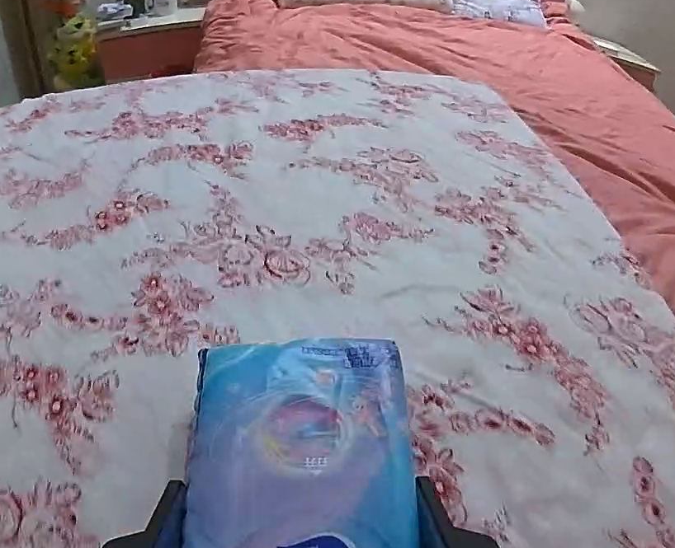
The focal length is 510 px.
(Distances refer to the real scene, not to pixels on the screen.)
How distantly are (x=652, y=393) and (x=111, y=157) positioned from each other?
0.896 feet

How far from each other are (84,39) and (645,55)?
8.839 feet

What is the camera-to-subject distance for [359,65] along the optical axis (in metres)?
1.172

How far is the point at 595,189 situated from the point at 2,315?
0.893m

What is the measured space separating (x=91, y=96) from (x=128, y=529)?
316 millimetres

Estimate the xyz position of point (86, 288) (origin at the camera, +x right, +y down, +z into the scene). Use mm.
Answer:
(-93, 2, 174)

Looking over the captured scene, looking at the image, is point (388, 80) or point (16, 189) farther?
point (388, 80)

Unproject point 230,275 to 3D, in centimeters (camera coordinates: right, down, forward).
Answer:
(-3.9, 0.0, 18.2)

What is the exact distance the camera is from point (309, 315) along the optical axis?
0.170 meters

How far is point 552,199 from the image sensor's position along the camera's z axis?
0.806 feet

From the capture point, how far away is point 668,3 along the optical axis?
2.007 m

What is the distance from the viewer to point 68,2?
1607 millimetres

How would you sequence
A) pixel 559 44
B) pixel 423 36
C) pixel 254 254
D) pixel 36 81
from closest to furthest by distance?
pixel 254 254, pixel 423 36, pixel 559 44, pixel 36 81

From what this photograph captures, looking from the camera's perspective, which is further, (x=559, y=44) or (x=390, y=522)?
(x=559, y=44)

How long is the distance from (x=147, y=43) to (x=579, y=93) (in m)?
1.449

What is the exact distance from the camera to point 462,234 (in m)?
0.212

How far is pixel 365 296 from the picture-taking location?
17.9cm

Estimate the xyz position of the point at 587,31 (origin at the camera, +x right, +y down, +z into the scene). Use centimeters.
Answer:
(124.6, -127.1, 213.8)

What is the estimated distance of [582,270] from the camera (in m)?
0.203

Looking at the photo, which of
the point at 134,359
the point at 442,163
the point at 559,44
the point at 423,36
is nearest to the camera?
the point at 134,359

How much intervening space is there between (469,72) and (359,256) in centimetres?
122.0

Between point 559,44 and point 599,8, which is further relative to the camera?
point 599,8

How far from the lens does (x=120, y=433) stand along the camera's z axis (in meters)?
0.130
